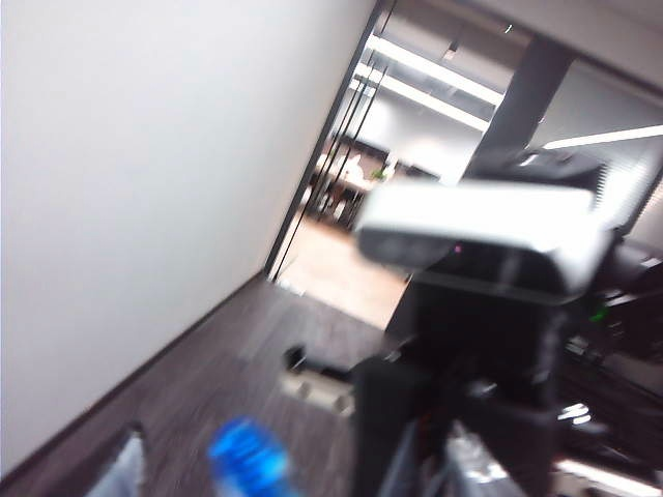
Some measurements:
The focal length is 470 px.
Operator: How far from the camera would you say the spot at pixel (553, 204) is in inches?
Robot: approx. 5.3 inches
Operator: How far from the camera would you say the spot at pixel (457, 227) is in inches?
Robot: approx. 5.5 inches
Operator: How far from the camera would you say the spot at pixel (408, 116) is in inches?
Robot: approx. 96.3 inches
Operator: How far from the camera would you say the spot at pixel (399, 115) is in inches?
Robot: approx. 96.8 inches
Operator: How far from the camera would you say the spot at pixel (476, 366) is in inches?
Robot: approx. 7.1 inches
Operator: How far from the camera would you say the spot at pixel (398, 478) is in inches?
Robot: approx. 6.1 inches
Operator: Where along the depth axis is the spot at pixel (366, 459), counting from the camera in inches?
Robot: approx. 6.6 inches
